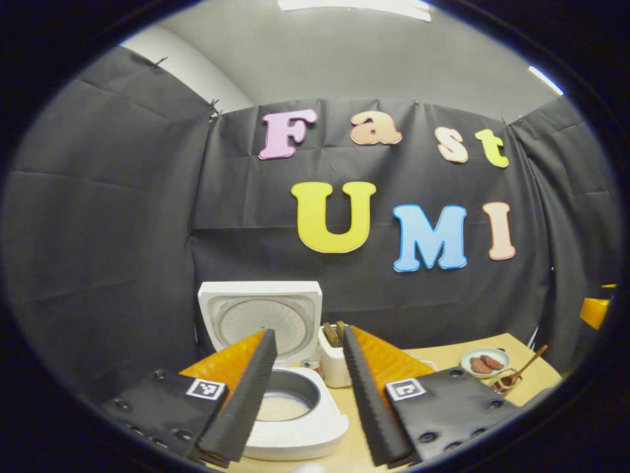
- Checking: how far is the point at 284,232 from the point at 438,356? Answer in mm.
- 931 mm
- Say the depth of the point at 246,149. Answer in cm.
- 102.8 cm
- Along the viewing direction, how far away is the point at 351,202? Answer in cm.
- 90.1 cm
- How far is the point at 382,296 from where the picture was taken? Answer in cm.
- 86.3 cm
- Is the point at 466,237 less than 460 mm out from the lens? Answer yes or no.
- No
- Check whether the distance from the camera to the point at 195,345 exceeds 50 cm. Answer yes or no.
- Yes
